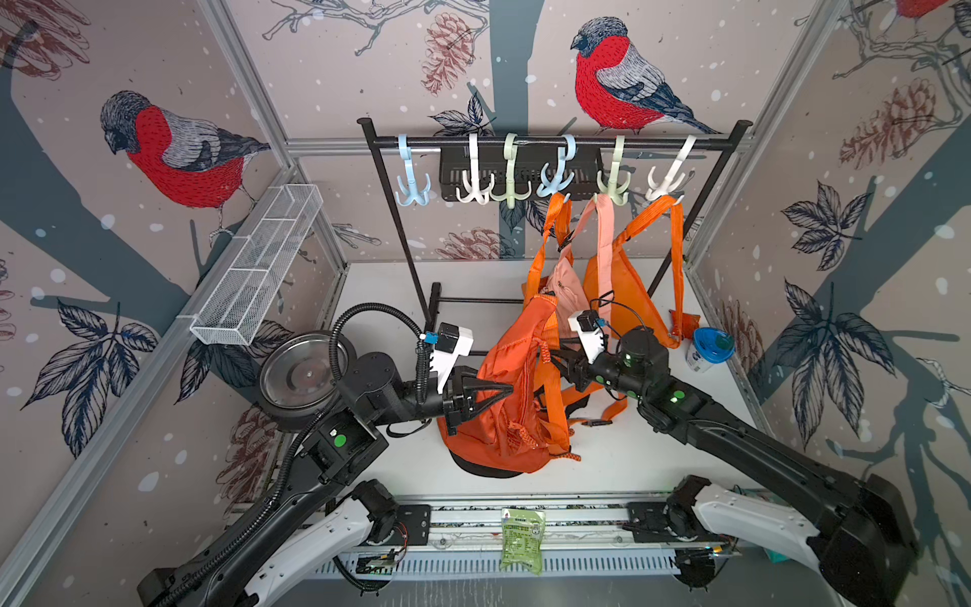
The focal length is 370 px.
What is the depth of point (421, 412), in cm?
51.3
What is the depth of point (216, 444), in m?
0.77
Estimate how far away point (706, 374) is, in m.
0.95
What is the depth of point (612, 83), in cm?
86.9
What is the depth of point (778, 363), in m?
0.88
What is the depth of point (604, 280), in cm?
77.1
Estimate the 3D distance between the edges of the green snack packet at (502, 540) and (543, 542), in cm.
8.0
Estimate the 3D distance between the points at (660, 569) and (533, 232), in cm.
88.6
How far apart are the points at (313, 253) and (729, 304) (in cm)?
124.5
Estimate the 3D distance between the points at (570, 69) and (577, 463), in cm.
89.5
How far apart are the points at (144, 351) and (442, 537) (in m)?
0.62
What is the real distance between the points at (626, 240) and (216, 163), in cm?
87.8
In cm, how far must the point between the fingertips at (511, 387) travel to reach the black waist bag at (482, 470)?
35.1
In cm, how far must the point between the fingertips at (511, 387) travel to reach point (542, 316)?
11.7
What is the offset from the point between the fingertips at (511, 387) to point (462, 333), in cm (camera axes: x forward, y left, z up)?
-5.0, 6.8, 8.7
